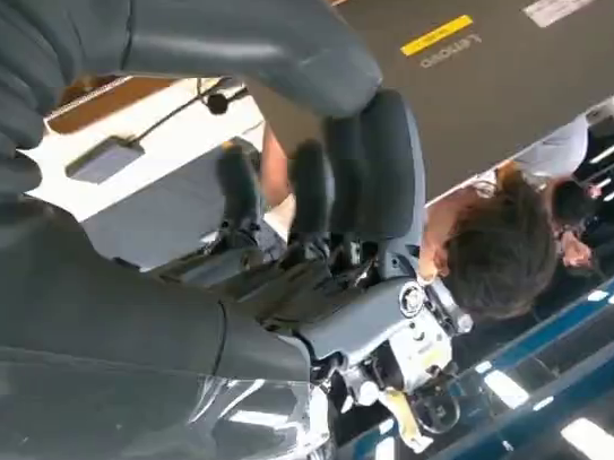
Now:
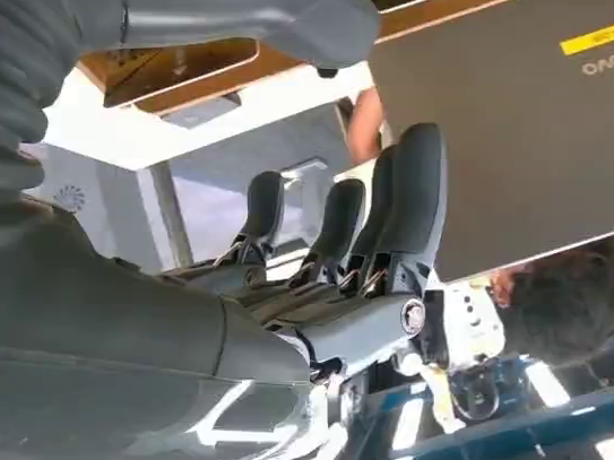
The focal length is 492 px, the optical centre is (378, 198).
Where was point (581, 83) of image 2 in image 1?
[428, 75]
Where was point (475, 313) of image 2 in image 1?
[417, 328]
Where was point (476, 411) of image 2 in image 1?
[440, 424]
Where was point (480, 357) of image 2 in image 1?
[432, 369]
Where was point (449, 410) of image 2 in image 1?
[415, 430]
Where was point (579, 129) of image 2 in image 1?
[426, 110]
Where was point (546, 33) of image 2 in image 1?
[389, 42]
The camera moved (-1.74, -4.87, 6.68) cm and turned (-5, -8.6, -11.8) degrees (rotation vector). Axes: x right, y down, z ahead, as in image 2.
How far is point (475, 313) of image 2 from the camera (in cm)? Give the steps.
In image 1: (417, 328)
Lens distortion: small
Without the rotation = (417, 328) rotated by (5, 8.6, 11.8) degrees = (467, 298)
Shift in y = 298 - 313 = -15 px
Pixels from centre = 298 - 198 = 100 px
Depth = (focal length * move down - pixels from centre * move ahead) / shift = (492 * (-4.87) - 100 * 6.68) / (-15) = (-2396.04 - 668) / (-15) = -3064.04 / (-15) = 204.3 cm
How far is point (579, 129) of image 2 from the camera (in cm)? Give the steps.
In image 1: (426, 110)
Lens distortion: small
Without the rotation = (426, 110) rotated by (5, 8.6, 11.8) degrees = (526, 82)
Shift in x = 526 - 579 = -53 px
Pixels from centre = 526 - 378 = 148 px
Depth = (focal length * move right - pixels from centre * move ahead) / shift = (492 * (-1.74) - 148 * 6.68) / (-53) = (-856.08 - 988.64) / (-53) = -1844.72 / (-53) = 34.8 cm
